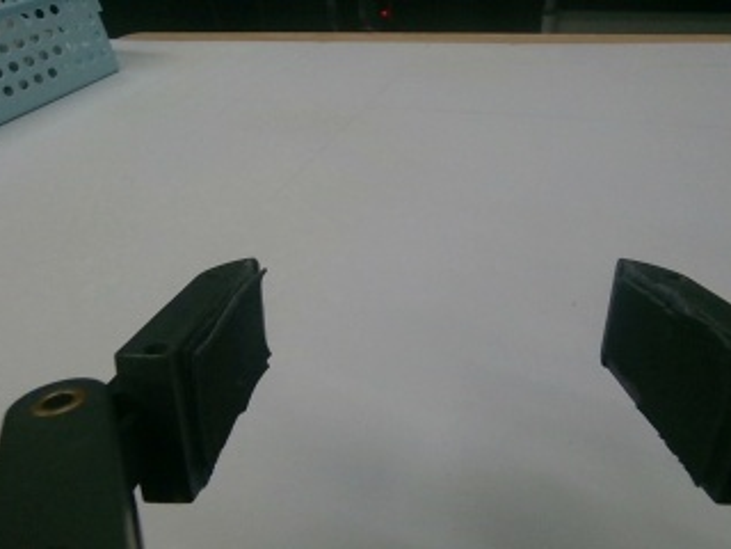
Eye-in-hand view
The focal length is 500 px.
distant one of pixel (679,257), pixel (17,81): pixel (17,81)
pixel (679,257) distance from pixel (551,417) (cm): 10.1
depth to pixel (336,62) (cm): 45.8
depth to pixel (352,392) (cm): 17.5
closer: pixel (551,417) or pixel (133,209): pixel (551,417)
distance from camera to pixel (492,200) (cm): 25.4
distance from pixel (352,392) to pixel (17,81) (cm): 44.7
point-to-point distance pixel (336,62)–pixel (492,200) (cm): 27.3
